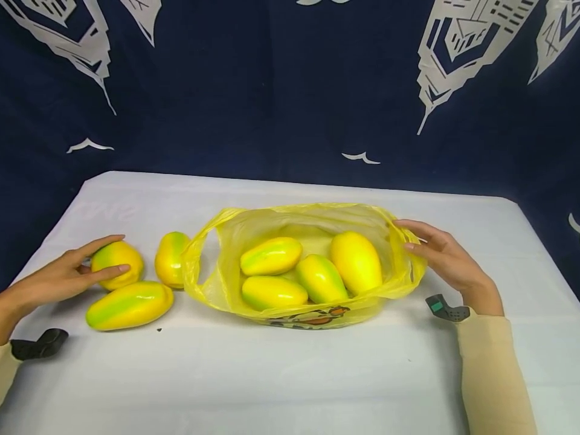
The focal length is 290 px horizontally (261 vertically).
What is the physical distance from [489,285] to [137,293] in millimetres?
502

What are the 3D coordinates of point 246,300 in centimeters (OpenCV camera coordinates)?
(-6.8, 14.6, 46.0)

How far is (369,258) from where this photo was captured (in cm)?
47.7

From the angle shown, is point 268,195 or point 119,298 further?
point 268,195

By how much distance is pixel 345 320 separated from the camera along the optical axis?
458mm

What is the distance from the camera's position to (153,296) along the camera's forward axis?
44.0 centimetres

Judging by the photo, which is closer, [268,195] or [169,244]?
[169,244]

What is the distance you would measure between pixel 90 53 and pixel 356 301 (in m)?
0.582

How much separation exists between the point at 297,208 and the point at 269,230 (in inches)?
5.14

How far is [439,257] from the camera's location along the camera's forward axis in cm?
39.7

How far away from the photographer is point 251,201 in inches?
26.12

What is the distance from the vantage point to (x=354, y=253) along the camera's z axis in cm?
48.1

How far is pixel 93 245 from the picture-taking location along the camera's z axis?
0.473 meters

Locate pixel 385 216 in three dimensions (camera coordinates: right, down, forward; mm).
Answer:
(155, -2, 456)

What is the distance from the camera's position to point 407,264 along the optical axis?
0.435 meters

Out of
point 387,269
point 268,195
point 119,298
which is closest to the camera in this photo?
point 119,298

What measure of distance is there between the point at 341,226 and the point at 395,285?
0.192m

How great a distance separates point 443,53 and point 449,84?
0.194 feet

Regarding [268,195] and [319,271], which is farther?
[268,195]

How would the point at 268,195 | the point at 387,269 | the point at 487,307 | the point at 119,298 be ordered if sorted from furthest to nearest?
the point at 268,195, the point at 387,269, the point at 119,298, the point at 487,307

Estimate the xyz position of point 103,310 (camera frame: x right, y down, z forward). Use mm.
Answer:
(-265, 147, 436)

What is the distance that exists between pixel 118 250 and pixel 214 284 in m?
0.193

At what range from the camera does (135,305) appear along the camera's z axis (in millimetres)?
437
